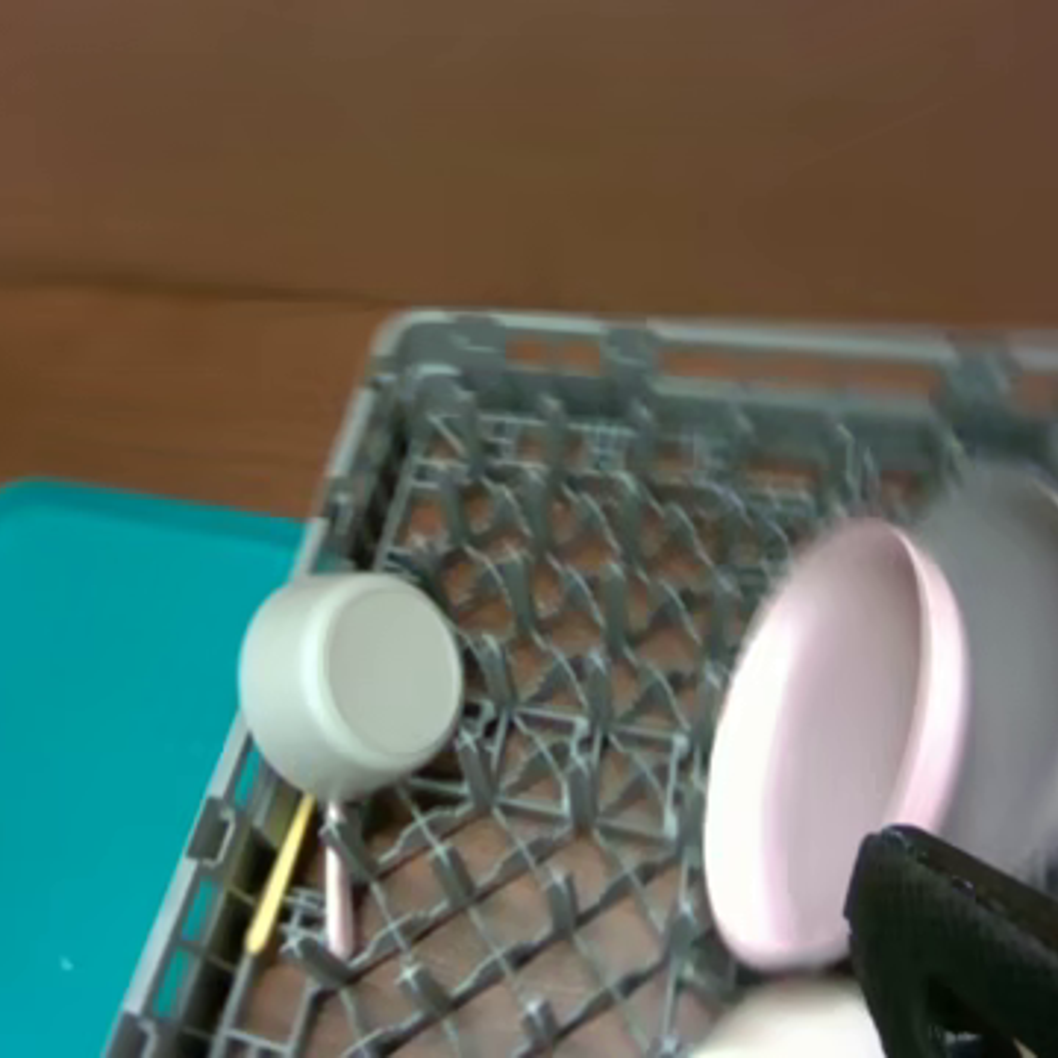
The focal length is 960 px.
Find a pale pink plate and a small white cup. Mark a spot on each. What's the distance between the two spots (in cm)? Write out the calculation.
Pale pink plate: pixel (839, 745), depth ~ 42.6 cm
Small white cup: pixel (348, 648), depth ~ 45.3 cm
Difference in the image plane ~ 22.5 cm
Depth difference = 45.3 - 42.6 = 2.7 cm
Straight-line distance = sqrt(difference in the image plane**2 + depth difference**2) = sqrt(22.5**2 + 2.7**2) = 22.7 cm
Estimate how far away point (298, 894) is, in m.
0.493
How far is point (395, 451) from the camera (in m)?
0.620
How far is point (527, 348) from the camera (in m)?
0.599
